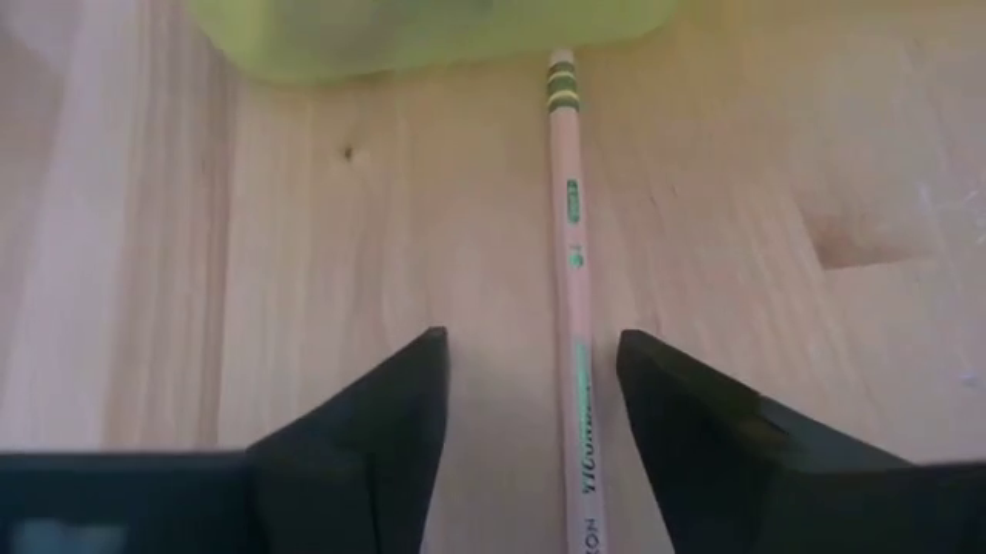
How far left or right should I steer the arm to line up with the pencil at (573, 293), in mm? Probably 8 millimetres to the right.
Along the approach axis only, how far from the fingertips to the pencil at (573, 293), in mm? The pencil at (573, 293): 7 millimetres.
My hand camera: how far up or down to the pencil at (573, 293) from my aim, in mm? About 13 millimetres up.
